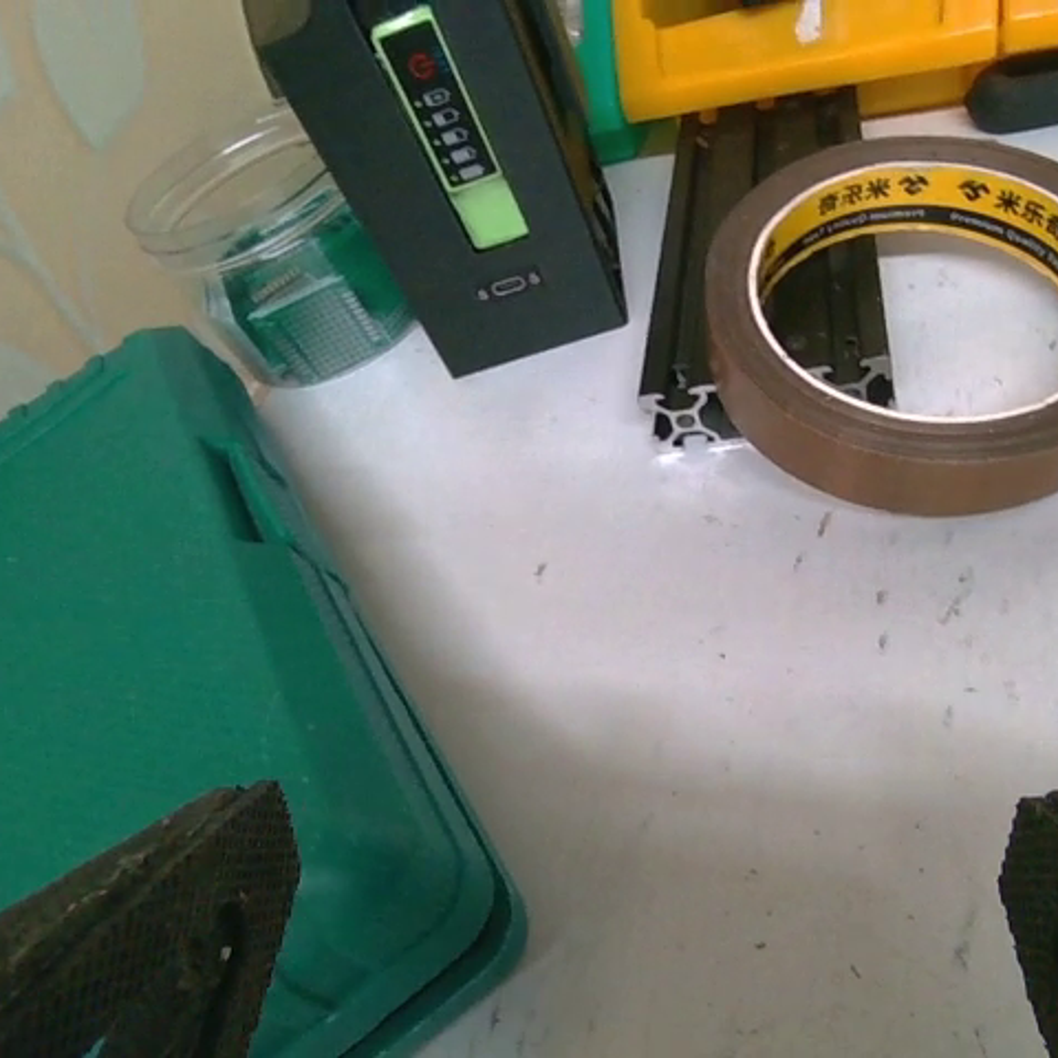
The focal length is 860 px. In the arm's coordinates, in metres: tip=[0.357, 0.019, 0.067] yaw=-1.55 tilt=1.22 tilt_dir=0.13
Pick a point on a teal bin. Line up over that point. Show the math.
Teal bin: at (148, 638)
Spot straight below the gripper: (764, 989)
Gap right in the picture ≈ -0.110 m
Gap up in the picture ≈ 0.061 m
Picture right, in the arm's axes = (cos(yaw), sin(yaw)) = (cos(-1.55), sin(-1.55)) = (0.021, -1.000)
Picture up, in the arm's axes = (-sin(yaw), cos(yaw)) = (1.000, 0.021)
Move = gap right · picture right + gap up · picture up = -0.110 · (0.021, -1.000) + 0.061 · (1.000, 0.021) = (0.059, 0.111) m
Goal = tip + move = (0.357, 0.019) + (0.059, 0.111) = (0.416, 0.130) m
Distance to move = √(0.059² + 0.111²) = 0.126 m
Already lined up (within 0.02 m)? 0.126 ≥ 0.02, so no
